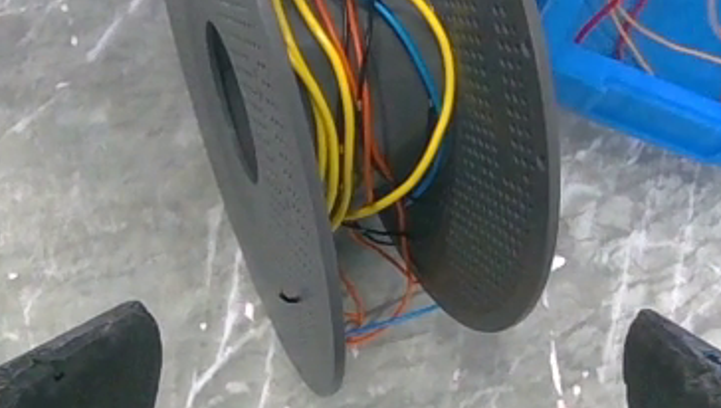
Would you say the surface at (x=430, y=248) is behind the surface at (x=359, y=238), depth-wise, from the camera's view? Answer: No.
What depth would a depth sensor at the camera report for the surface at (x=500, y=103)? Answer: 236 millimetres.
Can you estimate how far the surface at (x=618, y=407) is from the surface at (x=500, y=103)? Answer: 214 millimetres.
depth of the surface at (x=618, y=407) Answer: 390 millimetres.
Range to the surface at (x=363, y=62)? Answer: 252 millimetres.
